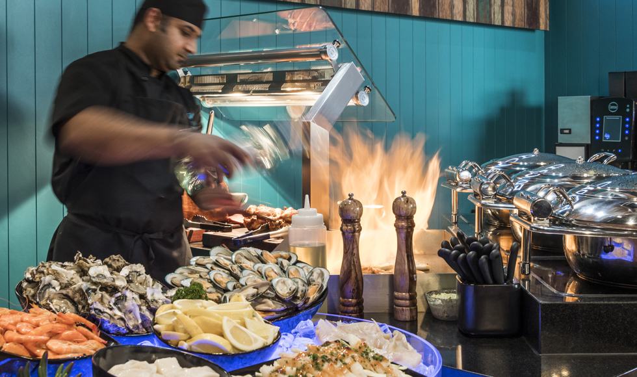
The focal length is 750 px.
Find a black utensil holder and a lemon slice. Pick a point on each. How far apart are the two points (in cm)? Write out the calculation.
Black utensil holder: at (489, 309), depth: about 153.8 cm
Lemon slice: at (241, 336), depth: about 113.6 cm
Offset across the image: about 46.5 cm
Depth offset = 153.8 - 113.6 = 40.2 cm
Straight-line distance = sqrt(offset across the image^2 + depth offset^2) = sqrt(46.5^2 + 40.2^2) = 61.5 cm
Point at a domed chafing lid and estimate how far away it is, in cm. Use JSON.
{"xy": [525, 161], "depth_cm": 271.9}
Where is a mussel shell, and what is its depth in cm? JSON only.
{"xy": [248, 291], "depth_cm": 132.9}
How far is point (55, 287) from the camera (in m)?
1.302
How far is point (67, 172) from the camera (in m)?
1.791
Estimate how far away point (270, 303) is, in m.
1.293
